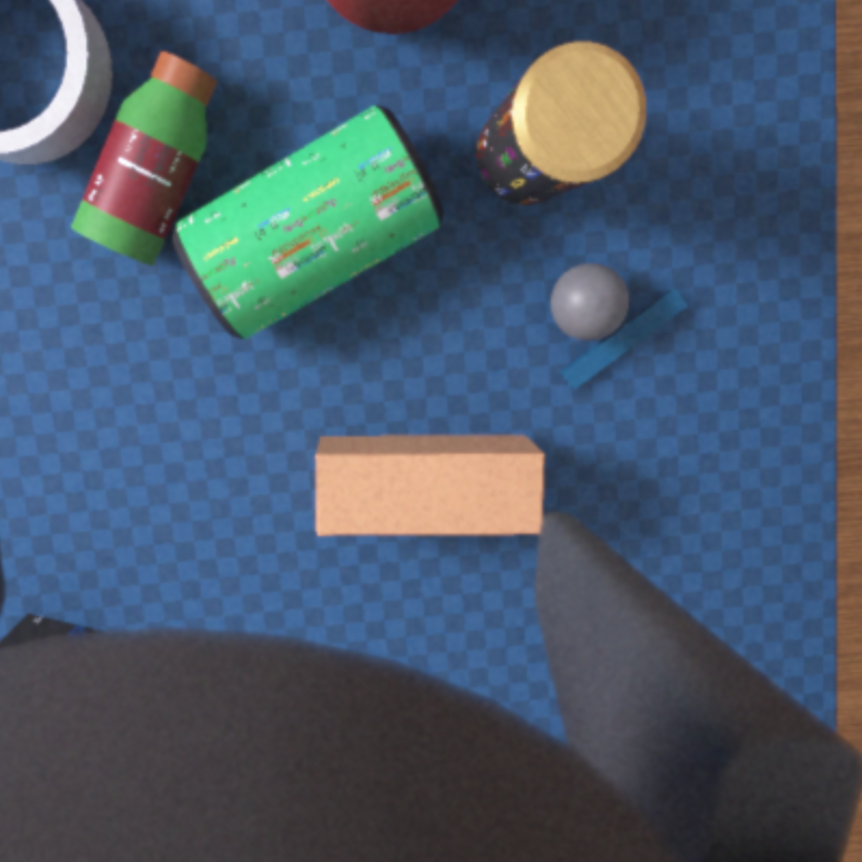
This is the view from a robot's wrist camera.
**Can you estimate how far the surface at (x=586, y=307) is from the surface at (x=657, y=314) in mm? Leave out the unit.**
56

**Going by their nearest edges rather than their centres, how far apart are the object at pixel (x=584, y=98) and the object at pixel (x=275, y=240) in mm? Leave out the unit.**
30

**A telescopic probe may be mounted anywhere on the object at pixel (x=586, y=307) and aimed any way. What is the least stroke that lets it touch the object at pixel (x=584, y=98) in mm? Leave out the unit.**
37

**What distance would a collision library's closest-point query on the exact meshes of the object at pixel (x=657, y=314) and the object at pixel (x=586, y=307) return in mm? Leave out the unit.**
7

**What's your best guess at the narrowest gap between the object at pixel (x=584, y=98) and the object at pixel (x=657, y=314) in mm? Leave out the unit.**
78

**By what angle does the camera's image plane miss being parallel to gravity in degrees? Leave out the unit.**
80

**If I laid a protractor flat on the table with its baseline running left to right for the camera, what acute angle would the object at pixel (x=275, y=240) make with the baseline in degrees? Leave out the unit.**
29

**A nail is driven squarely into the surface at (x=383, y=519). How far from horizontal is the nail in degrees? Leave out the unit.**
90

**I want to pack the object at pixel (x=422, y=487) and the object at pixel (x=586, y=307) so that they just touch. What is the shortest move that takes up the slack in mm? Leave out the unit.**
58

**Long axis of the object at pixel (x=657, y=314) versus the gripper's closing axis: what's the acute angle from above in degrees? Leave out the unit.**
38

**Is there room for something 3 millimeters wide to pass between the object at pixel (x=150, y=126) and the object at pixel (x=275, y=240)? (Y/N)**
Y

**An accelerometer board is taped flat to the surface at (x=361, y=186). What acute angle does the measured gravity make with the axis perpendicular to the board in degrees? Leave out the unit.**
1

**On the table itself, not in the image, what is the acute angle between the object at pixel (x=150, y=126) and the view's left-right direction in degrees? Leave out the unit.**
63

